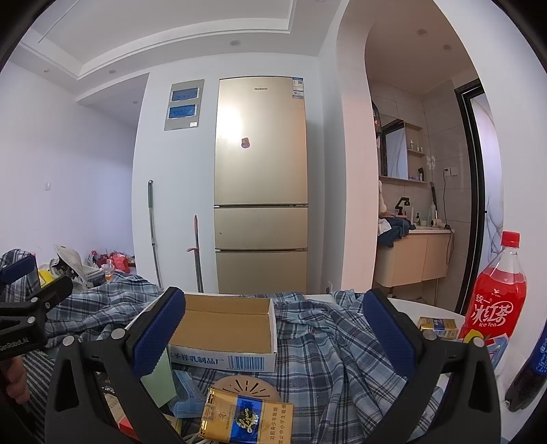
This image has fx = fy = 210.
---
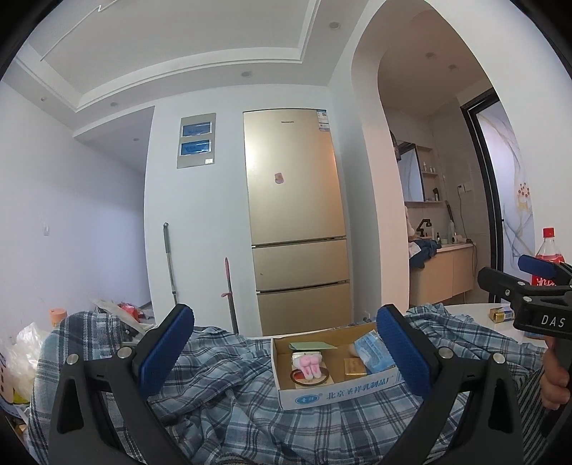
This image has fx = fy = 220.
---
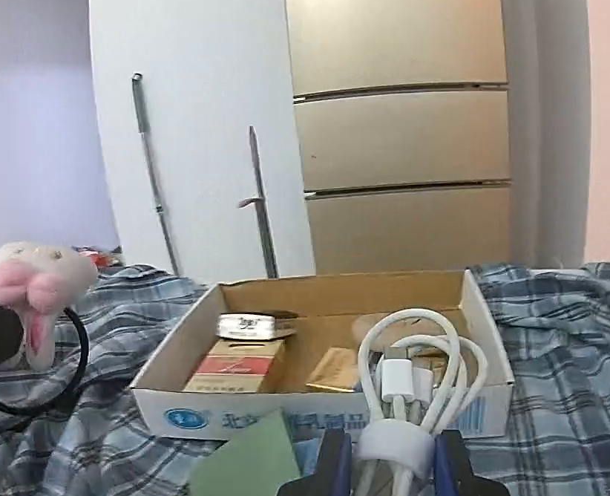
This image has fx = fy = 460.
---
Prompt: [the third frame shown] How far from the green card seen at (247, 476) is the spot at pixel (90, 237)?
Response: 3.569 meters

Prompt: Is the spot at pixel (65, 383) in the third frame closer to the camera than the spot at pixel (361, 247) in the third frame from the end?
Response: Yes

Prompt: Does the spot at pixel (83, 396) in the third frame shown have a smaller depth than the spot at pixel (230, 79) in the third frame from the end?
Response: Yes

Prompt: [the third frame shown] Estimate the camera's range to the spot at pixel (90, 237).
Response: 3.350 meters

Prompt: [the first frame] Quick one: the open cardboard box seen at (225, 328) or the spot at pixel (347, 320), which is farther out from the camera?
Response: The open cardboard box seen at (225, 328)

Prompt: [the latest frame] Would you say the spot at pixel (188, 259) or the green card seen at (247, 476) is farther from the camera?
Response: The spot at pixel (188, 259)

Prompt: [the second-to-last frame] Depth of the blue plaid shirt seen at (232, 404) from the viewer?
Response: 0.227 meters

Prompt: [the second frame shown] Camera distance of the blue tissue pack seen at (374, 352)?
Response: 0.289 meters

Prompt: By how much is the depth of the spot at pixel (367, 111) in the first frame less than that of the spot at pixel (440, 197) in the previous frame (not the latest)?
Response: 0.667 meters

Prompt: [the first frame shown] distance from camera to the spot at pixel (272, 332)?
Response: 0.327 meters

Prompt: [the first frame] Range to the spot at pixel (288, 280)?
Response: 1.188 meters

